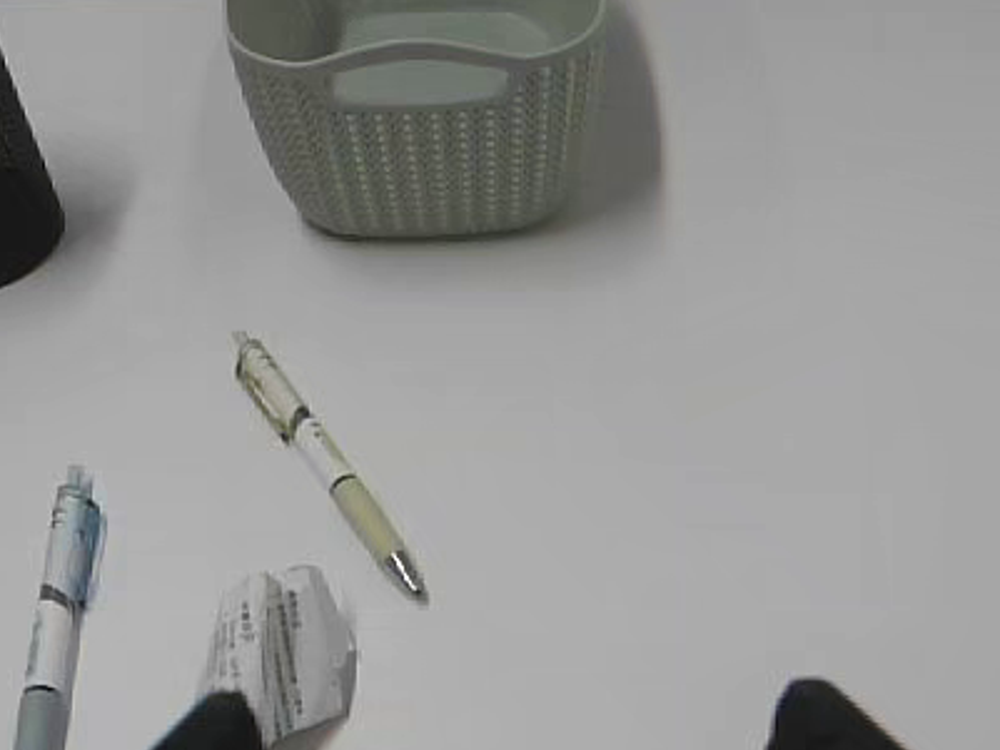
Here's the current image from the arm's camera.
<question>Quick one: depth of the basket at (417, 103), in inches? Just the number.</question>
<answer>17.7</answer>
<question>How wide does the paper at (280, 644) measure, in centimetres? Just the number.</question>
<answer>4.8</answer>
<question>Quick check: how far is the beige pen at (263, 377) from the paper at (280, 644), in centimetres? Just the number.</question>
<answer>13.7</answer>
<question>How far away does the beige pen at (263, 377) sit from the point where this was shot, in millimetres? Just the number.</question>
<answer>460</answer>
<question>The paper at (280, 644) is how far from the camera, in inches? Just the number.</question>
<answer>14.2</answer>
